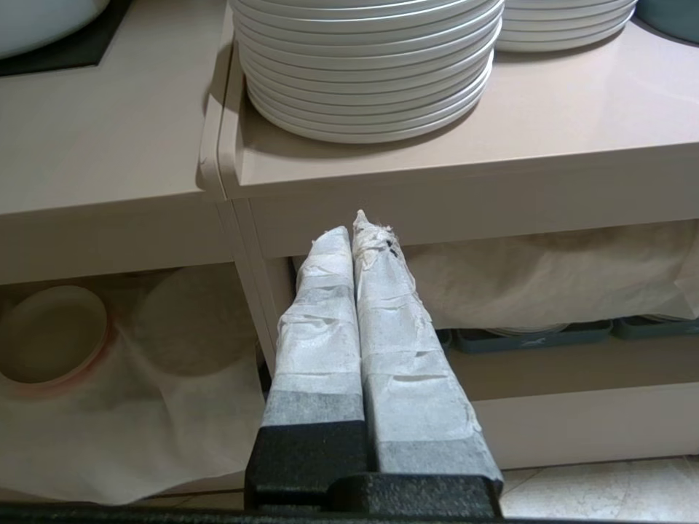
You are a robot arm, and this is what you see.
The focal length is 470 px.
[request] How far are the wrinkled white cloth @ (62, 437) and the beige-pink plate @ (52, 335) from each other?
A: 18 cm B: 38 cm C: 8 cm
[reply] A
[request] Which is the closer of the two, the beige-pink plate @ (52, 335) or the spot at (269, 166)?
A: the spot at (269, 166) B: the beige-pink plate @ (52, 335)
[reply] A
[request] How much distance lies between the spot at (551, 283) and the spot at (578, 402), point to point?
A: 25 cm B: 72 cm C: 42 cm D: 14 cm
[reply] A
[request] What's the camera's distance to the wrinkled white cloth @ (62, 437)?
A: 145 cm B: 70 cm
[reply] B
